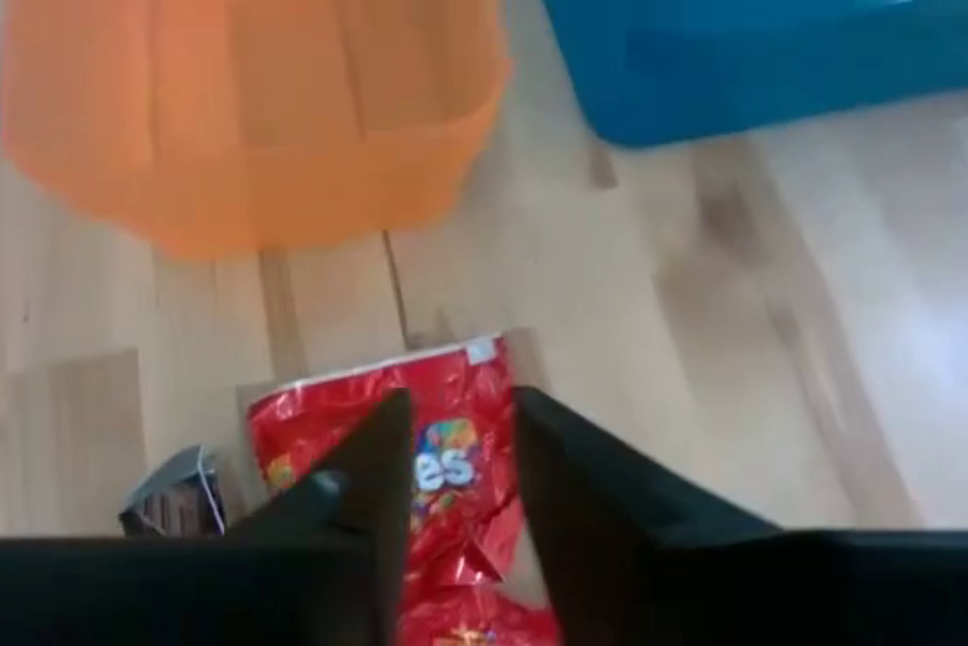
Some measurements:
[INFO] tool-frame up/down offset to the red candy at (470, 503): down by 0.06 meters
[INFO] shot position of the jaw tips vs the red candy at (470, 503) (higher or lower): higher
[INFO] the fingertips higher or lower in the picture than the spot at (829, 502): higher
